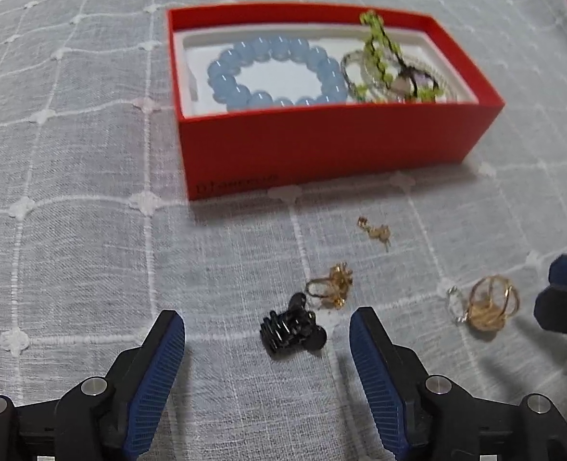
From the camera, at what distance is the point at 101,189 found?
165 millimetres

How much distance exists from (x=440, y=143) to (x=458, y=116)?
0.024 metres

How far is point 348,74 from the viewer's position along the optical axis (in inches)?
7.14

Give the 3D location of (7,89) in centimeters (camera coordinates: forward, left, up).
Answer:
(19.2, 21.1, 10.6)

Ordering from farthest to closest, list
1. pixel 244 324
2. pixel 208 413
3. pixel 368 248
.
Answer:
pixel 368 248 → pixel 244 324 → pixel 208 413

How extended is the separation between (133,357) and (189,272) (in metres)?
0.066

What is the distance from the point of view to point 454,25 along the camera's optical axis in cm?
33.6

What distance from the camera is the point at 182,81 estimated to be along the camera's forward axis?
153 mm

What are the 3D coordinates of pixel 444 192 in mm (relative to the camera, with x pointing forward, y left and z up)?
(202, -100, 23)

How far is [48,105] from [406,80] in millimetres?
226

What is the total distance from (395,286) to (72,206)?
16.8cm

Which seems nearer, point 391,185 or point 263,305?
point 263,305

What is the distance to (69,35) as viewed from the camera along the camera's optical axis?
22.9 cm

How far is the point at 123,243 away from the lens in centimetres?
15.4

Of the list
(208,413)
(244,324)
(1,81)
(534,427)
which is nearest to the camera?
(534,427)

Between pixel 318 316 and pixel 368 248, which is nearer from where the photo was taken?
pixel 318 316

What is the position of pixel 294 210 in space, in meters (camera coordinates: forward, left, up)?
(0.180, -0.005, 0.010)

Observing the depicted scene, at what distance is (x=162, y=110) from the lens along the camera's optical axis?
19.9 cm

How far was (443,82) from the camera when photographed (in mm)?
200

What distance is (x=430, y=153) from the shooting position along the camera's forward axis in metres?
0.196

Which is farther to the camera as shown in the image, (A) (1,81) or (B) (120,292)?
(A) (1,81)

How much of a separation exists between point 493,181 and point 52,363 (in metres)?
0.278

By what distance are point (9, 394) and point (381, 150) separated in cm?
22.1
